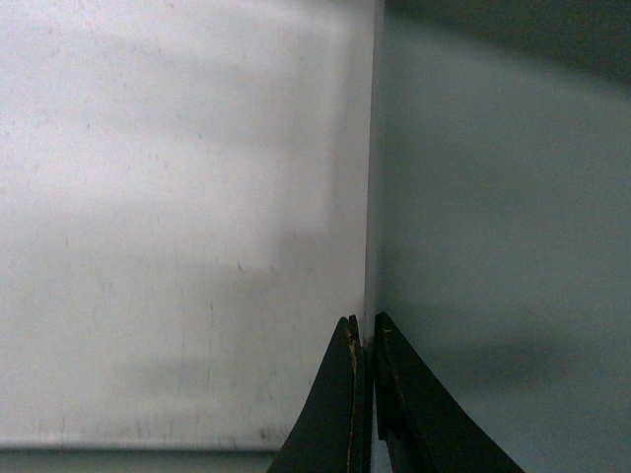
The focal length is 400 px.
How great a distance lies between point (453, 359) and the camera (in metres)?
0.106

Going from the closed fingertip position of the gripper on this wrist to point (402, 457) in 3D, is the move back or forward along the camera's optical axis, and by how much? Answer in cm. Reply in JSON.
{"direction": "back", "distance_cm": 2.5}

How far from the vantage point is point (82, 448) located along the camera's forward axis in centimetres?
9.0

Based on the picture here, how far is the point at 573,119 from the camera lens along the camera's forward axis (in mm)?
134

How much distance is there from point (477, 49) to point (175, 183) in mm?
105

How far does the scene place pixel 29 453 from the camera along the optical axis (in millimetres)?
88

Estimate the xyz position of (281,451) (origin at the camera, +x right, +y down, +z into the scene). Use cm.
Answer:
(-0.7, 3.2, 6.1)

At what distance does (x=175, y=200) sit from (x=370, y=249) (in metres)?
0.055

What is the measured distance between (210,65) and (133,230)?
55 mm

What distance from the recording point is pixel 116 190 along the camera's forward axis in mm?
107

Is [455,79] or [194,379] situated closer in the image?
[194,379]

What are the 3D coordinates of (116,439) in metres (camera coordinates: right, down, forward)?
(-0.048, 0.045, 0.092)

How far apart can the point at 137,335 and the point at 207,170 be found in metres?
0.047

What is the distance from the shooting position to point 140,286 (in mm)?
102

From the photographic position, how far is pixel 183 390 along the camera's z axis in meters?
0.097

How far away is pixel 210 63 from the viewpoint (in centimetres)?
12.1

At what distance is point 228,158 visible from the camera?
0.375ft

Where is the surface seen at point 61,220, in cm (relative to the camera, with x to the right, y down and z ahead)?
(-6.8, -0.6, 10.2)

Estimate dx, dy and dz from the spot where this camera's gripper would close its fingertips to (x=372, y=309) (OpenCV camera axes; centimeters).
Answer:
(0.5, -0.4, 1.1)

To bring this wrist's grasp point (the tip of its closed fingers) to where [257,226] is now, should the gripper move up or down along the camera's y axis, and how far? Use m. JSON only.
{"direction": "up", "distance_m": 0.028}

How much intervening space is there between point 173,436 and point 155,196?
0.061m

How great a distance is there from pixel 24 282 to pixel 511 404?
129mm

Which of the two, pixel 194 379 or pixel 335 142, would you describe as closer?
pixel 194 379

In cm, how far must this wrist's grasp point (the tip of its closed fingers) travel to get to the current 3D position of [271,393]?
2.7

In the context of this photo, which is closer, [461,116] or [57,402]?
[57,402]
